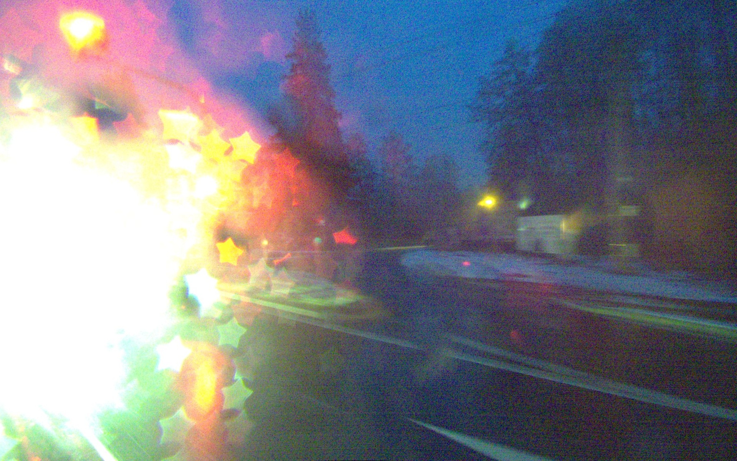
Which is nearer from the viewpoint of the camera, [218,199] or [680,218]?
[680,218]

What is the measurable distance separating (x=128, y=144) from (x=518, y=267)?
63087mm

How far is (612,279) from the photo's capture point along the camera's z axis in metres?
11.3

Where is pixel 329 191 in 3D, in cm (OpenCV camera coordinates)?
(-342, -380, 3932)

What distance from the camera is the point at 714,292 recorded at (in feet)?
32.6

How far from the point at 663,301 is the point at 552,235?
791 cm

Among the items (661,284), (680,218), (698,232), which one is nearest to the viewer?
(661,284)

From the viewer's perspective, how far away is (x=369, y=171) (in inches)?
2658

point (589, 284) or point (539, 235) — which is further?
point (539, 235)

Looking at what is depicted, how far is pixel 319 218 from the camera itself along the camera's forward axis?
36.5 metres

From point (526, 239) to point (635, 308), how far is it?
1112cm

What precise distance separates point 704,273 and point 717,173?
23.8 feet

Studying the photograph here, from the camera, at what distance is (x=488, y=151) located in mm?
42474

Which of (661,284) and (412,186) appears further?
(412,186)

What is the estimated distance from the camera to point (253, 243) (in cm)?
3864

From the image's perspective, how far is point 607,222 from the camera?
17742 mm

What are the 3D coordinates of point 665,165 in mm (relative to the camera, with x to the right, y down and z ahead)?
(12287, -2504, 15528)

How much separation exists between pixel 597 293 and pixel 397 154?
63.9 m

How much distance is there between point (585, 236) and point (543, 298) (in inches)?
325

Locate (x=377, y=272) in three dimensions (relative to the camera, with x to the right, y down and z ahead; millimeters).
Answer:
(576, 1642, 15054)

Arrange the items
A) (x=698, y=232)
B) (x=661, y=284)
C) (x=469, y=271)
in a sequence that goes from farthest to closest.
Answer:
(x=698, y=232), (x=469, y=271), (x=661, y=284)

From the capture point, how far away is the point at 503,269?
14.6 m

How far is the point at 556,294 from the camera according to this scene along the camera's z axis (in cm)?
955
